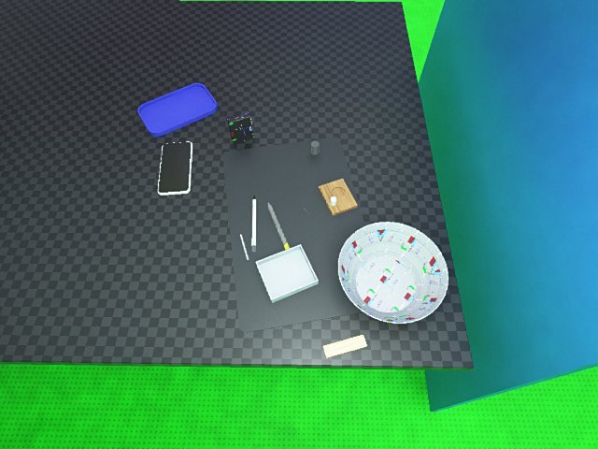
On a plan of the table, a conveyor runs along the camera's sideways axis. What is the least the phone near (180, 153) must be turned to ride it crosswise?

About 5°.

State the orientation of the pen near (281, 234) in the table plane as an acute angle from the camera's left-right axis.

About 68°.

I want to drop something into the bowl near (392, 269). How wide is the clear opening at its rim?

About 20 cm.

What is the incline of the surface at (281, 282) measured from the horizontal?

About 0°.

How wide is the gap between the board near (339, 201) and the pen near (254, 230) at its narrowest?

About 15 cm.

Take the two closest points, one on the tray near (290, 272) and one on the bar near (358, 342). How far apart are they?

About 12 cm.

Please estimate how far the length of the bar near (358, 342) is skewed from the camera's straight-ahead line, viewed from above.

About 75°.

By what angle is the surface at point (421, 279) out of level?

About 56°.

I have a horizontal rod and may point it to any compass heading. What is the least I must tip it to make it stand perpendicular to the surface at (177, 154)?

About 90°.

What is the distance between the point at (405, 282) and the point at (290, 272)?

About 23 cm.

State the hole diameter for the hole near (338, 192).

About 3 cm.

